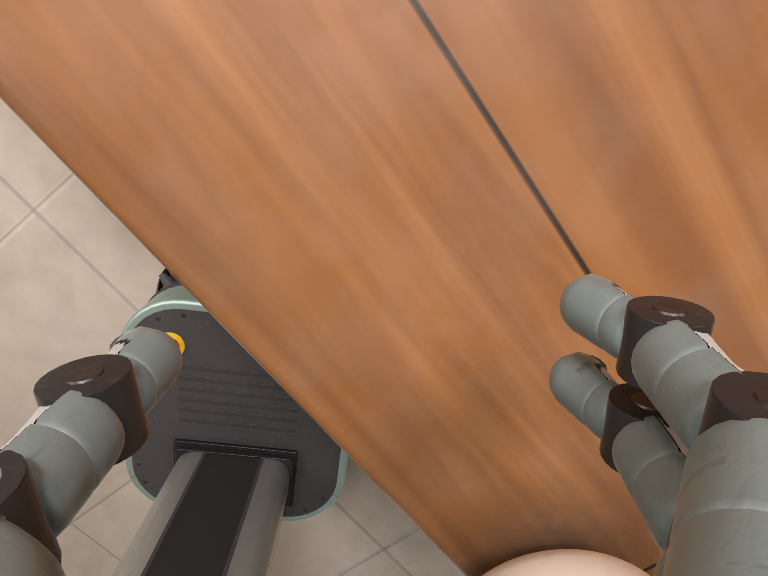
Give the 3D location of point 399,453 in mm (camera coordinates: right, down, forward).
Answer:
(9, 93, 265)

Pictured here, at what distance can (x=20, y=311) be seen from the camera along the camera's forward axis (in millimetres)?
1054

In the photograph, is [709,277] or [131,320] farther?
[131,320]

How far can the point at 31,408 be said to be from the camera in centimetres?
114.1

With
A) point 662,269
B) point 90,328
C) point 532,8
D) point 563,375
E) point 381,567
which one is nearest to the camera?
point 563,375

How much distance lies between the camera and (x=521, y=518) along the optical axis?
0.929 feet

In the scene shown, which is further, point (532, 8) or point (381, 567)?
point (381, 567)

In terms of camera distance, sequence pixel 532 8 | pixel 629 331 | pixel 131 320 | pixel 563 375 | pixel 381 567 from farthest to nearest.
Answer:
pixel 381 567 → pixel 131 320 → pixel 532 8 → pixel 563 375 → pixel 629 331

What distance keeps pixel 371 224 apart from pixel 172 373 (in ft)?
0.401

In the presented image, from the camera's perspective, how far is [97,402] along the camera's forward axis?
3.71 inches

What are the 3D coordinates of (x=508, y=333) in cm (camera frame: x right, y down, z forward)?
(6.4, 2.3, 24.1)

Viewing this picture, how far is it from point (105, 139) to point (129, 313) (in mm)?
975

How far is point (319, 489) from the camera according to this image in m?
0.926

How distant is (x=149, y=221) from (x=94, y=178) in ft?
0.095

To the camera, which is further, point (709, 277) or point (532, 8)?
point (709, 277)

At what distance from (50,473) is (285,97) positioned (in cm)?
16.6

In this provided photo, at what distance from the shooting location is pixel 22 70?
0.195 meters

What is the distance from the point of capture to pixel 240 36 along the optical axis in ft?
0.631

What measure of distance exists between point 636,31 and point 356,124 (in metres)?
0.121

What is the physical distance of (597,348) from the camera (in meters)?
0.245

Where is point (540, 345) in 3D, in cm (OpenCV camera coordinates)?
(8.1, 3.0, 24.3)

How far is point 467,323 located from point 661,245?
0.326 ft

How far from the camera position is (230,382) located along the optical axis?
0.839m
